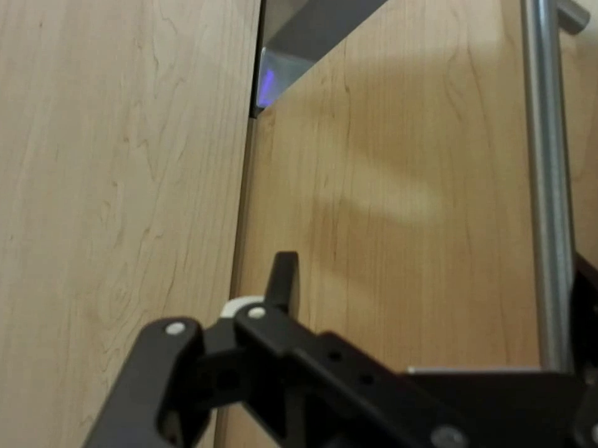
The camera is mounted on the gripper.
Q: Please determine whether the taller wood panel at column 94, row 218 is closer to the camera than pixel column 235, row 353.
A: No
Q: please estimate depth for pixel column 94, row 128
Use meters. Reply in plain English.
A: From the lens, pixel column 94, row 128 is about 0.412 m away.
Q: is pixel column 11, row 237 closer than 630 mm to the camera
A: Yes
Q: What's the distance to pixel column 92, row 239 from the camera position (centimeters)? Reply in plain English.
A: Pixel column 92, row 239 lies at roughly 39.4 cm from the camera.
